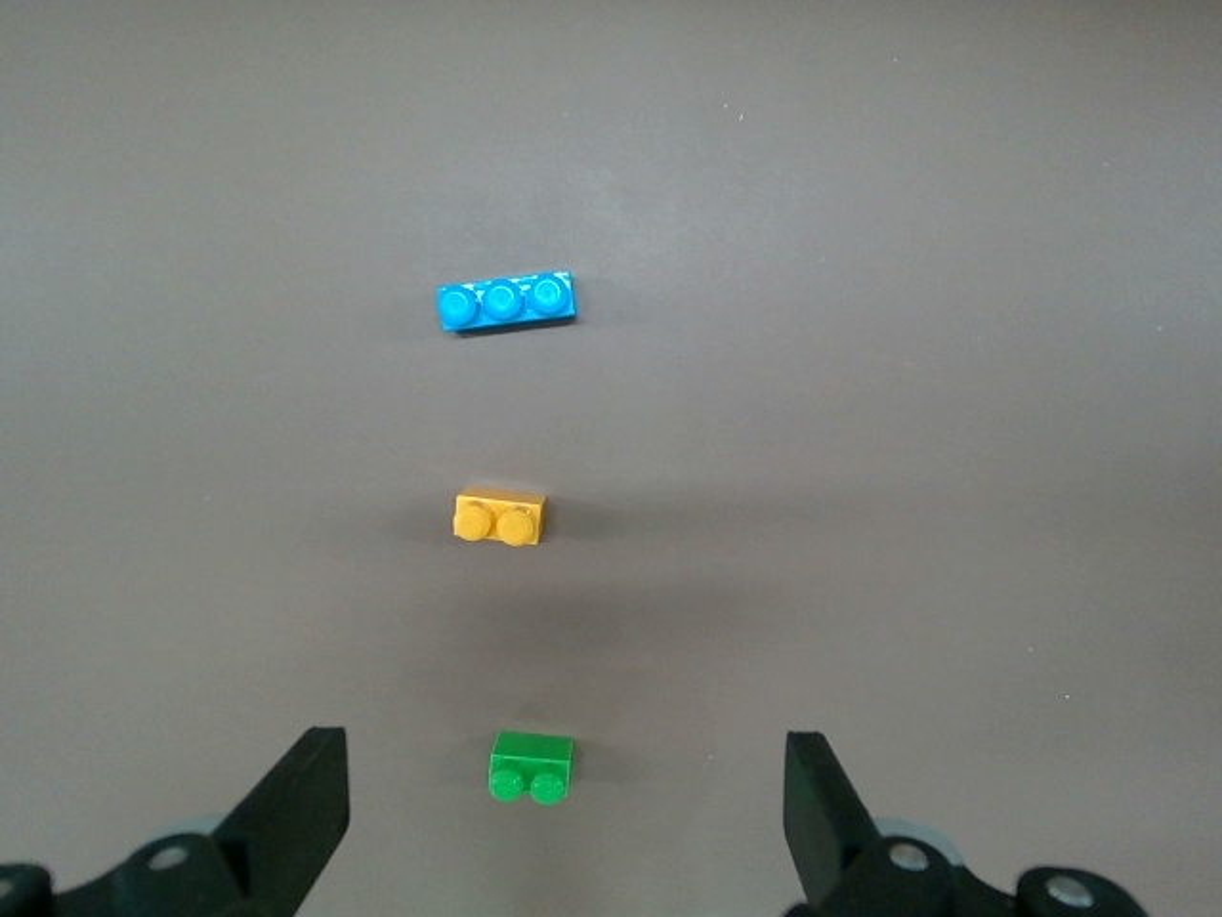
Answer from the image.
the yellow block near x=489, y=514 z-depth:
537 mm
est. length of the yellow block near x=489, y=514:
65 mm
